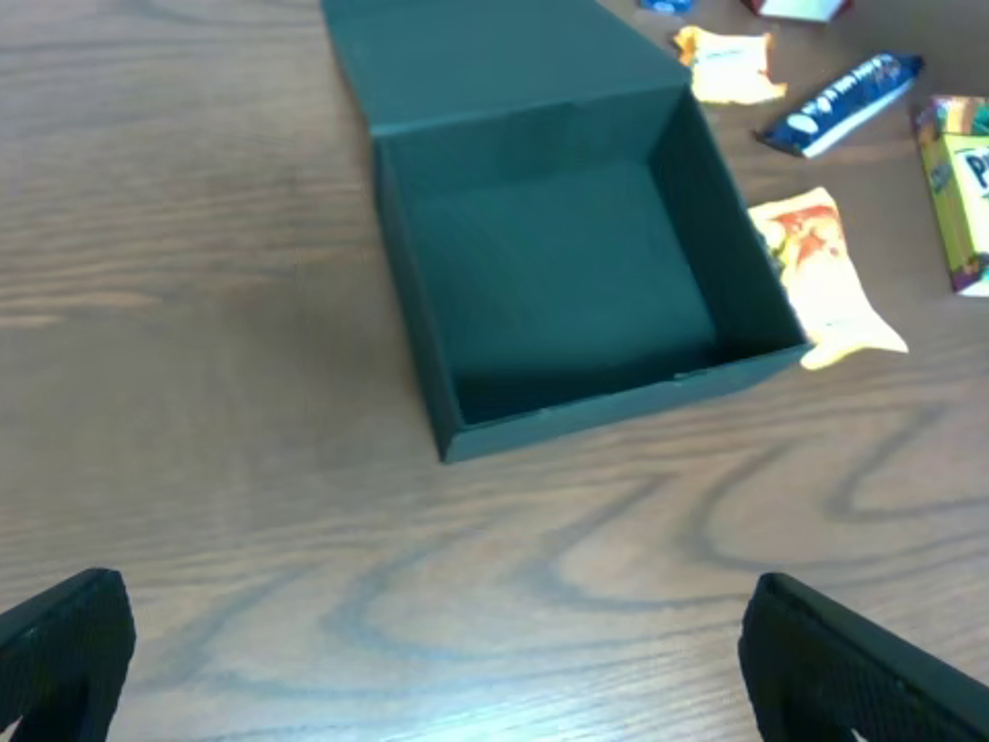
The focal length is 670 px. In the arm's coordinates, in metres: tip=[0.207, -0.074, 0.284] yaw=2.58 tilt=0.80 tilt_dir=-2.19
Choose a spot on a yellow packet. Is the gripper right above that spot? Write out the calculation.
Yellow packet: at (800, 223)
Spot straight below the gripper: (395, 609)
Error right in the picture ≈ 0.263 m
Error up in the picture ≈ 0.243 m
Picture right, in the arm's axes = (cos(yaw), sin(yaw)) = (cos(2.58), sin(2.58)) = (-0.846, 0.533)
Picture up, in the arm's axes = (-sin(yaw), cos(yaw)) = (-0.533, -0.846)
Move = error right × picture right + error up × picture up = 0.263 × (-0.846, 0.533) + 0.243 × (-0.533, -0.846) = (-0.352, -0.065) m
Target = tip + move = (0.207, -0.074) + (-0.352, -0.065) = (-0.145, -0.139) m
Length of the move = √((-0.352)² + (-0.065)²) = 0.358 m
Lined up (within 0.02 m)? 0.358 ≥ 0.02, so no
